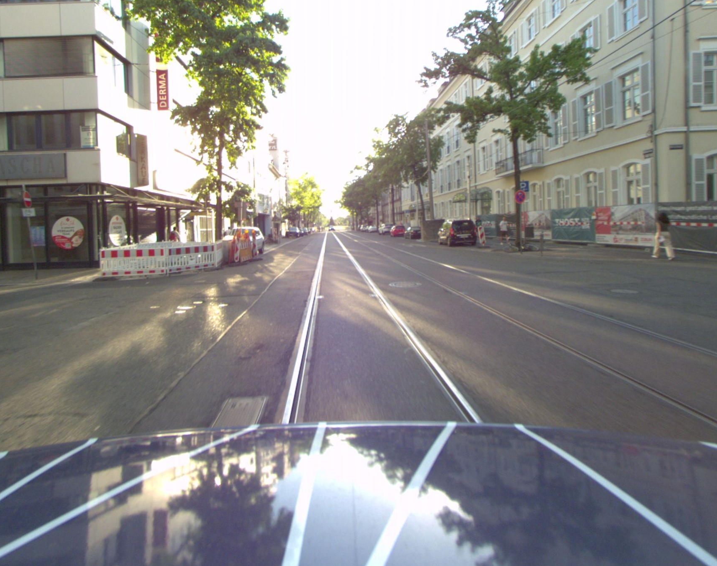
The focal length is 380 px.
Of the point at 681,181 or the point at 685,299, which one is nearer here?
the point at 685,299

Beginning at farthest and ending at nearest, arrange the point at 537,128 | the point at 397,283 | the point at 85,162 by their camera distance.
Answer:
1. the point at 537,128
2. the point at 85,162
3. the point at 397,283

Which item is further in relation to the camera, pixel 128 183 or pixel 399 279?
pixel 128 183

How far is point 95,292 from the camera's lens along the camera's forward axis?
10637mm

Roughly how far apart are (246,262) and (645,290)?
14.6m

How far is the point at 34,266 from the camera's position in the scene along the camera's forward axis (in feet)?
49.4

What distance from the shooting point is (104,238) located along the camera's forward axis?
15.6 meters

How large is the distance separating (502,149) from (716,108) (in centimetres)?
1425

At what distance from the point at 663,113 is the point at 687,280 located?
9.57m

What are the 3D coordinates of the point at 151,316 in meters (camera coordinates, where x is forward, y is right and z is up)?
(7.52, -4.23, -0.68)

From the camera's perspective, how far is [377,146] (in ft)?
169

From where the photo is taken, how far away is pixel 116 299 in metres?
9.41

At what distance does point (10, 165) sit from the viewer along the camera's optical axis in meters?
13.8

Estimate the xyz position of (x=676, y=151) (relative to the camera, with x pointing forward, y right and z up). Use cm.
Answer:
(1590, 1247, 530)

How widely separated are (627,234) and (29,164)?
2551cm

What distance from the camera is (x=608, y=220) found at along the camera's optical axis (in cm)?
1885

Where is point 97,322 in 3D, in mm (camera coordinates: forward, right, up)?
(7188, -5132, -763)

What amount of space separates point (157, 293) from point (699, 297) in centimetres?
1236

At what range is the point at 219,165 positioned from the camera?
18027 mm

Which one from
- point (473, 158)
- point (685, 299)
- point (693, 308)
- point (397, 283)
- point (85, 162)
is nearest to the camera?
point (693, 308)

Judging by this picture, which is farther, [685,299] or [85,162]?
[85,162]

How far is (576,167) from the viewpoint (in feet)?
70.2

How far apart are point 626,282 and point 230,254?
14.2 m
